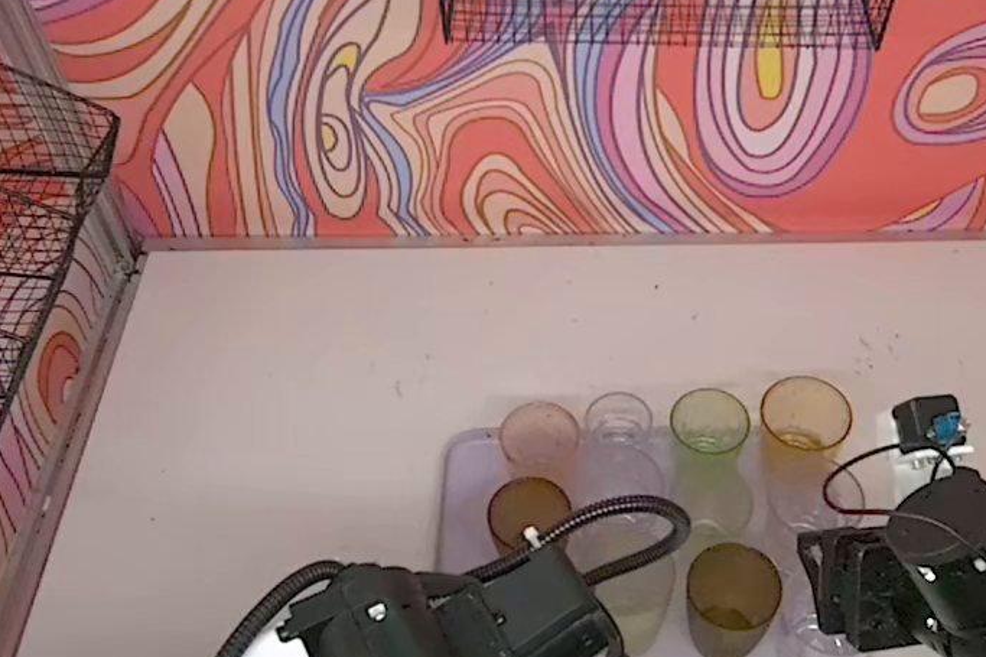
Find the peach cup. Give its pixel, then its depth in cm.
(540, 438), 101.3 cm
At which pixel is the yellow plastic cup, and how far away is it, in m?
(800, 413), 1.025 m
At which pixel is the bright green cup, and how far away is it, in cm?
(709, 425), 103.6 cm
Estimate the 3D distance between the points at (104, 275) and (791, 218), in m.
0.81
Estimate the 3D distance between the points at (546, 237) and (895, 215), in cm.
41.6
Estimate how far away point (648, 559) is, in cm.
63.1
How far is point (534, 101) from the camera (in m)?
1.14
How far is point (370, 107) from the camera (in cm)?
113.6
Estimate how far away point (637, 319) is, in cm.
115.4
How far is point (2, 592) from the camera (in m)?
1.01
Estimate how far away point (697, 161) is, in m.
1.20
